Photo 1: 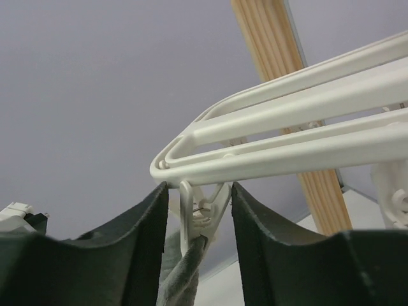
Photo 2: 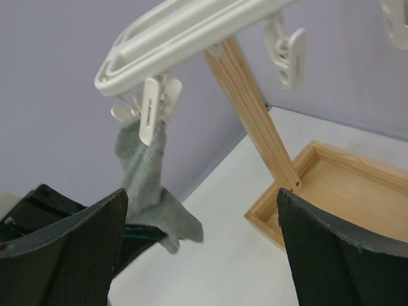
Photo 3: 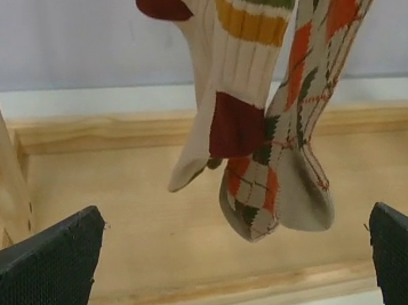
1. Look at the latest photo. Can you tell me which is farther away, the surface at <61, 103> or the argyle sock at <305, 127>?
surface at <61, 103>
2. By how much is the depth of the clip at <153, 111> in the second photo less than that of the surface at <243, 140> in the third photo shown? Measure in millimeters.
70
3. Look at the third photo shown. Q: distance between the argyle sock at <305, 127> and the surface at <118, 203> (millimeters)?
319
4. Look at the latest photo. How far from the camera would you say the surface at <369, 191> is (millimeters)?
547
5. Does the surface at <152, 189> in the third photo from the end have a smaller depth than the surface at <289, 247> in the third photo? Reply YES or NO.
NO
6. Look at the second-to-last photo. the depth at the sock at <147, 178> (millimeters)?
220
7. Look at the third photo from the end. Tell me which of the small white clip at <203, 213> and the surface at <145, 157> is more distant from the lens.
surface at <145, 157>
